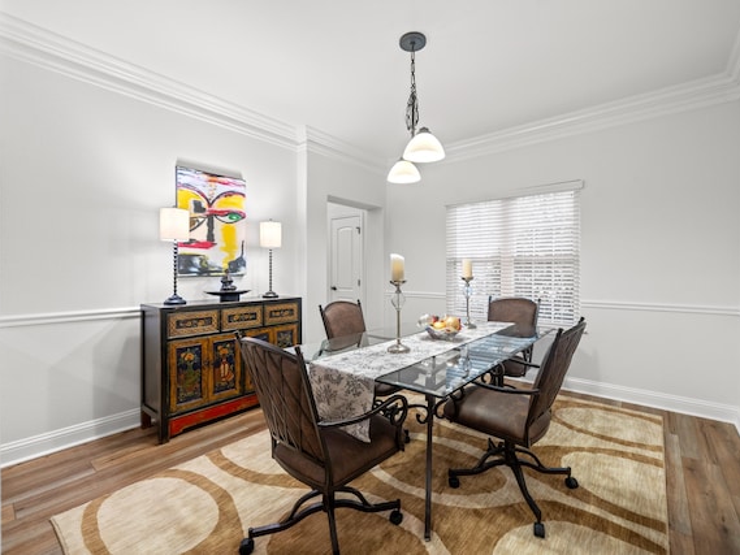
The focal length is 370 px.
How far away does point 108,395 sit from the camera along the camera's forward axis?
2882mm

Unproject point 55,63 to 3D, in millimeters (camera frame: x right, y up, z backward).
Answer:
(-2127, 1454, -2598)

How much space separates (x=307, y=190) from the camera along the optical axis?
4.13 m

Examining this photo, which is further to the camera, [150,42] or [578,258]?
[578,258]

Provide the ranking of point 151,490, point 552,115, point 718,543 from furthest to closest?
point 552,115 → point 151,490 → point 718,543

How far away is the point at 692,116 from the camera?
10.0ft

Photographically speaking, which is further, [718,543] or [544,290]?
[544,290]

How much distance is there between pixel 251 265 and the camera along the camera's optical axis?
3.72m

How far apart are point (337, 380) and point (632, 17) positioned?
9.23 ft

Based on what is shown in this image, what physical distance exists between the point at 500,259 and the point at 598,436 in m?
2.02

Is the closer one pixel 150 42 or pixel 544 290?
pixel 150 42

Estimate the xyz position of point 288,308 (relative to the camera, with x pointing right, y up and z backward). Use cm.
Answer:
(-74, -29, -343)

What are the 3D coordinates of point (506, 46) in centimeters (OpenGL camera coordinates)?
(95, 160, -254)

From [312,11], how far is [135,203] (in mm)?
1958

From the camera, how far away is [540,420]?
196cm

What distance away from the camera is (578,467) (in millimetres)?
2294

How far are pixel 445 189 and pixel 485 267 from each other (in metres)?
1.10

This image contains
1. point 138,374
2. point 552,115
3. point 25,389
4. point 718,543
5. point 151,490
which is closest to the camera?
point 718,543

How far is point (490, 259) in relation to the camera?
4223 millimetres

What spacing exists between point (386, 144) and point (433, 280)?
176 centimetres

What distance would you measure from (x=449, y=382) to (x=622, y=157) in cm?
304

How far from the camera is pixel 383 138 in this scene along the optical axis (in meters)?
4.31

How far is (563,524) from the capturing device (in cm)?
181
